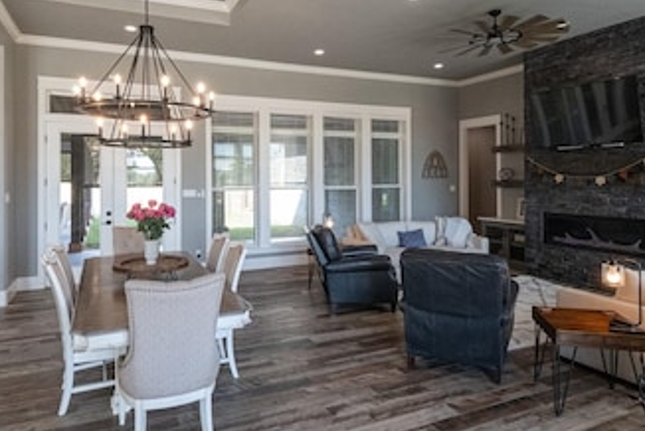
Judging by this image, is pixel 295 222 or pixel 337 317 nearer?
pixel 337 317

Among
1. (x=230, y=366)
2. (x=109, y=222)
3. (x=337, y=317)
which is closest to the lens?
(x=230, y=366)

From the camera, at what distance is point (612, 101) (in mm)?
5781

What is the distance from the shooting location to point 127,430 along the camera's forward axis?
2.59 m

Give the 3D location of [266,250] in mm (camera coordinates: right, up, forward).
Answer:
(-957, -498, 7008)

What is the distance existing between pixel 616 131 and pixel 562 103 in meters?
0.76

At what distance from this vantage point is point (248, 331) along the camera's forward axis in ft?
14.1

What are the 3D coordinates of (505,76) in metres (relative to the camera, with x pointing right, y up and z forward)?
(2.99, 2.40, 7.68)

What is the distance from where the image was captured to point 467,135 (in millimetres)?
9076

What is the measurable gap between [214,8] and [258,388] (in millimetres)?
4016

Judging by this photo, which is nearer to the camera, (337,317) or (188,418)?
(188,418)

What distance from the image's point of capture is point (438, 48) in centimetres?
633

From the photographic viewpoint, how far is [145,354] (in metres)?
2.10

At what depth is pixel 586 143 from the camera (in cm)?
608

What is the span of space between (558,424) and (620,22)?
500cm

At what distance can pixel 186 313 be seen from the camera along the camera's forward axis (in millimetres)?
2095

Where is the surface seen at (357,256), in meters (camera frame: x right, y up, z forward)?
(0.32, -0.41, 5.00)

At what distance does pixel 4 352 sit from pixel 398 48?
227 inches

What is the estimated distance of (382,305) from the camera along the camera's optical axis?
5.29 metres

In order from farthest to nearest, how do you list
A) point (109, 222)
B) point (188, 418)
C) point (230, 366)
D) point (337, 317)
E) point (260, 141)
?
point (260, 141) > point (109, 222) > point (337, 317) > point (230, 366) > point (188, 418)

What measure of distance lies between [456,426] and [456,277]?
0.94 m

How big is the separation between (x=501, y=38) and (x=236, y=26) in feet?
9.49

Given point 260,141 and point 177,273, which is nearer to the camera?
point 177,273
